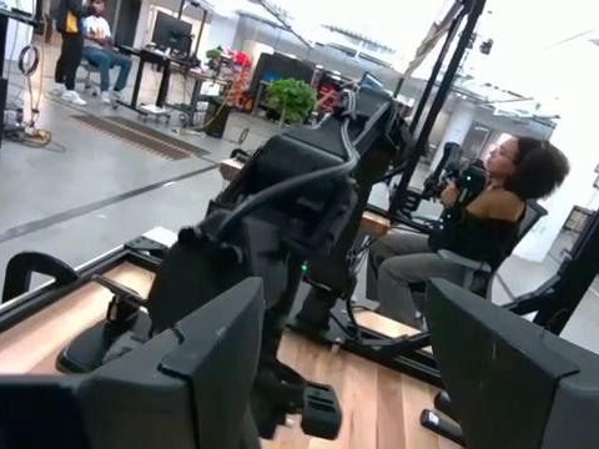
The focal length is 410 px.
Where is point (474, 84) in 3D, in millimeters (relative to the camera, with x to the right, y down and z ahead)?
(2081, -1666, 4712)

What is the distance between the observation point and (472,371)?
8.0 cm

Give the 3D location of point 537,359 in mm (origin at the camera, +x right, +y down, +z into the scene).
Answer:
(38, 21, 62)

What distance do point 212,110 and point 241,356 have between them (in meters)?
5.611

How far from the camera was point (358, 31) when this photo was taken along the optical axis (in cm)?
469.7

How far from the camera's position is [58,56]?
460.5cm

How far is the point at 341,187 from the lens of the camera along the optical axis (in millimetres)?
282

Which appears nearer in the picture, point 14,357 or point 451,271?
point 14,357

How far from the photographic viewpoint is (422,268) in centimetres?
180.8

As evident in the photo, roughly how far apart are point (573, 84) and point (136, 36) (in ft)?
17.284

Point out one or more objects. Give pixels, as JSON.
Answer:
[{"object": "person", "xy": [482, 218]}]

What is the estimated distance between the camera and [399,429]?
0.573 metres

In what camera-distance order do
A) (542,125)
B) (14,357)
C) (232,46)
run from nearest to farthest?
(14,357), (542,125), (232,46)

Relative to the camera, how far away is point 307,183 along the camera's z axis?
0.272 metres

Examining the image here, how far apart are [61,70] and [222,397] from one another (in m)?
5.468

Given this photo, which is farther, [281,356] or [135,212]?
[135,212]

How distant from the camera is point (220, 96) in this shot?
5231 mm

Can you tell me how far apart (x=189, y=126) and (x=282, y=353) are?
528.8 centimetres
